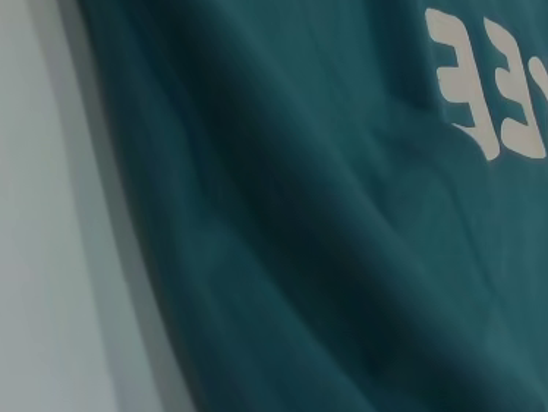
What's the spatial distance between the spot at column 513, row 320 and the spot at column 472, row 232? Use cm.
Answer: 4.5 cm
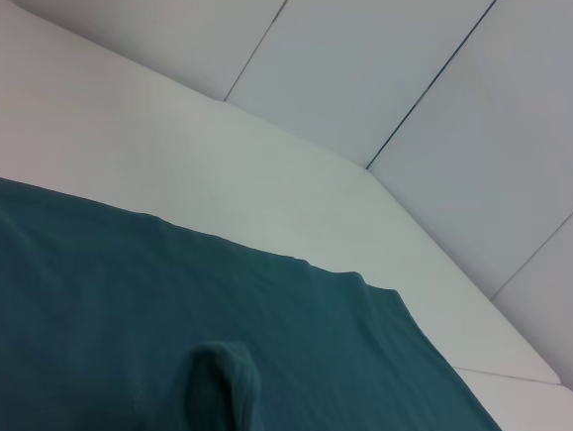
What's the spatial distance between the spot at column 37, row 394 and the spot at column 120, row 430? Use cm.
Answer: 4.8 cm
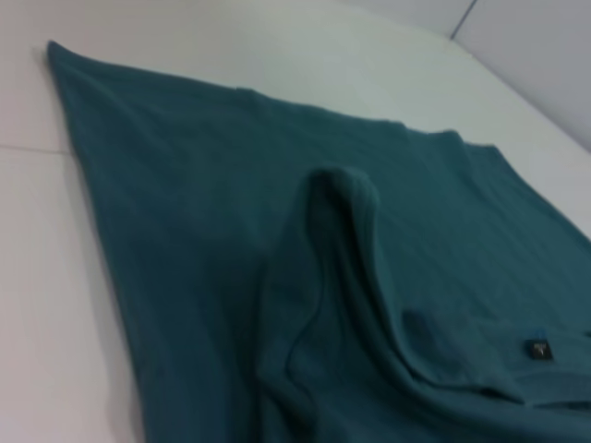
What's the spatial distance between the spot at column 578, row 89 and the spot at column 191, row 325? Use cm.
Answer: 92.9 cm
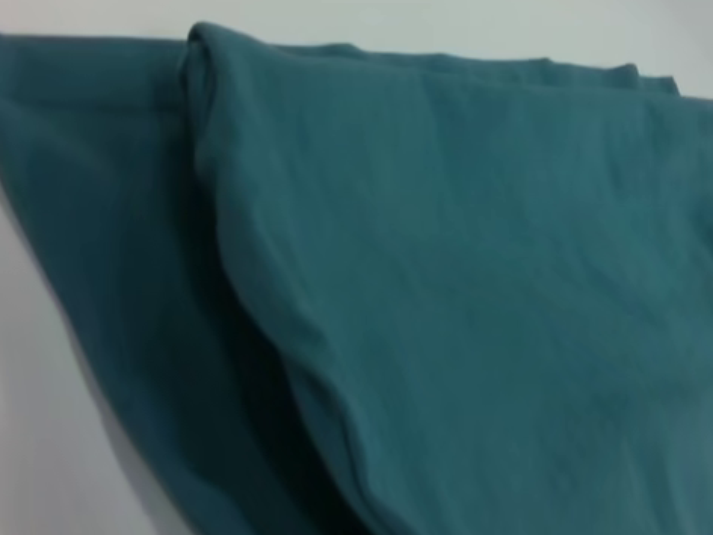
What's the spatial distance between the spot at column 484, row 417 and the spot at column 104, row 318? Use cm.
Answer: 13.3 cm
